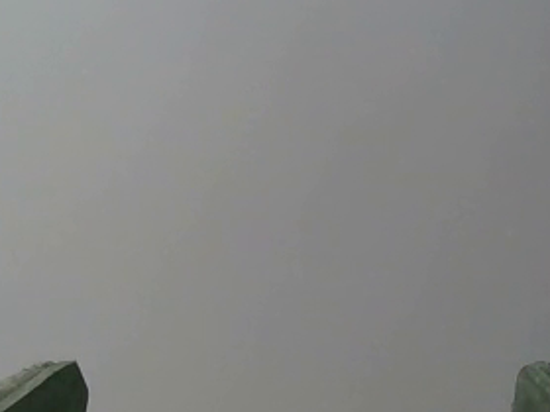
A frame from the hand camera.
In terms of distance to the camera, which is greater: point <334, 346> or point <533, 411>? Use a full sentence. Of point <334, 346> and point <533, 411>, the one farther from the camera is point <334, 346>.
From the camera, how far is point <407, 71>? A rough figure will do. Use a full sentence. The estimated depth of point <407, 71> from the camera is 70 cm.
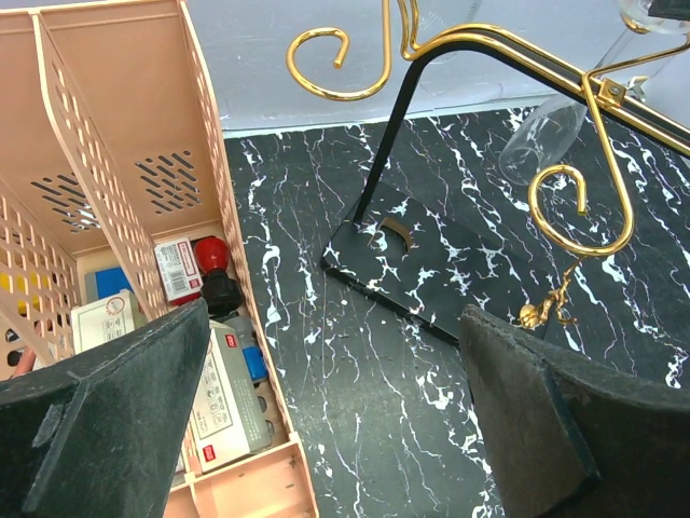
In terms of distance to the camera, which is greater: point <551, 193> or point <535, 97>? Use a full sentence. Of point <551, 193> and point <535, 97>, the one farther from the camera is point <535, 97>.
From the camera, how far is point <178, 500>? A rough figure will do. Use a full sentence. The estimated depth of point <178, 500> from the camera is 35 cm.
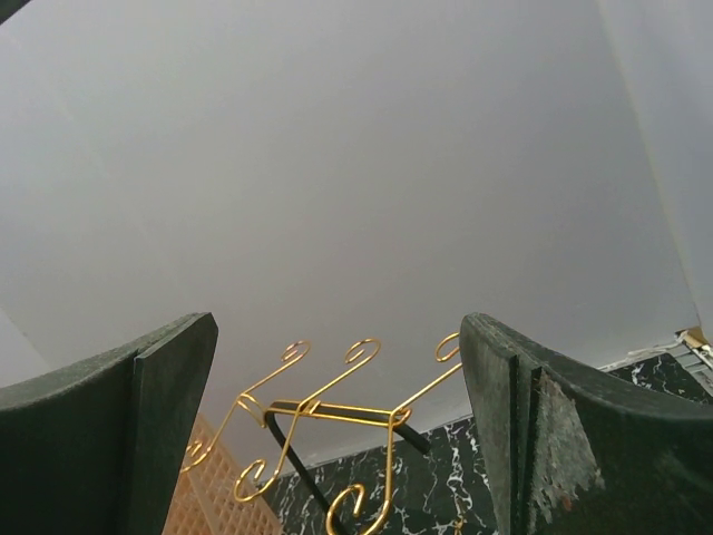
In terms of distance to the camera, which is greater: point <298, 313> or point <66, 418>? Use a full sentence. Of point <298, 313> and point <66, 418>, the one farther from the camera is point <298, 313>.
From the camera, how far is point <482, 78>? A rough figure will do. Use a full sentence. The estimated depth of point <482, 78> from the camera is 64 cm.
